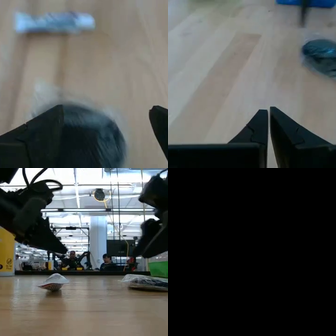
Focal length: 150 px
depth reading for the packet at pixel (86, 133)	5.7 inches
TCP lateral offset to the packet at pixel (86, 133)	left by 0.6 inches
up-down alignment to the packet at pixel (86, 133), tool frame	down by 1.5 inches
